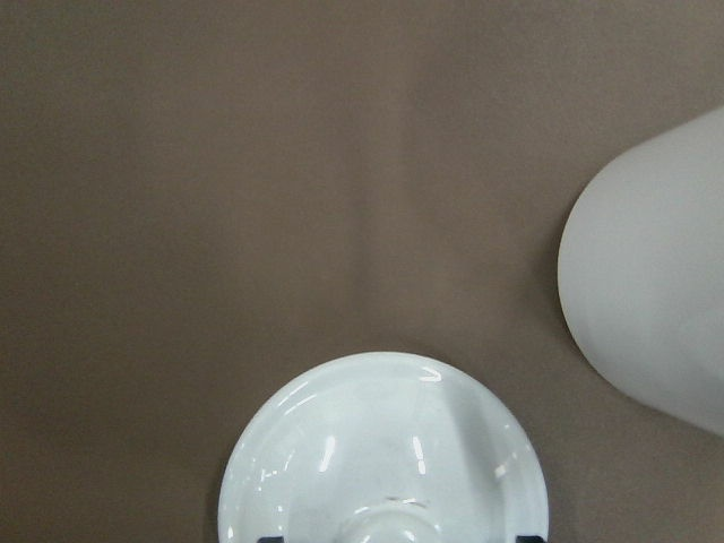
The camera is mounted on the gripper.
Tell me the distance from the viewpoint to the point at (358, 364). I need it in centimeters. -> 17.2
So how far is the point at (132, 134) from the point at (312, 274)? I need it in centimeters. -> 7.8
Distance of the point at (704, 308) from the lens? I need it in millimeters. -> 110
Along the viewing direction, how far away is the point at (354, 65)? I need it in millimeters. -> 184
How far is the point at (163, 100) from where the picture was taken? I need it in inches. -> 7.2
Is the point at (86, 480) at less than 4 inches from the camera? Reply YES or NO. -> NO
